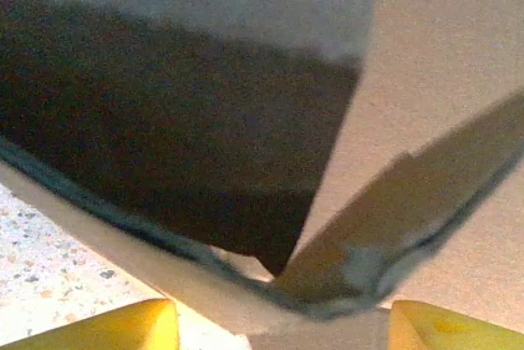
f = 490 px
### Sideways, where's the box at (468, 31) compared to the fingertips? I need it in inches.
4 in right

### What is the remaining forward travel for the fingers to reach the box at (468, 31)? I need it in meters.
0.18 m

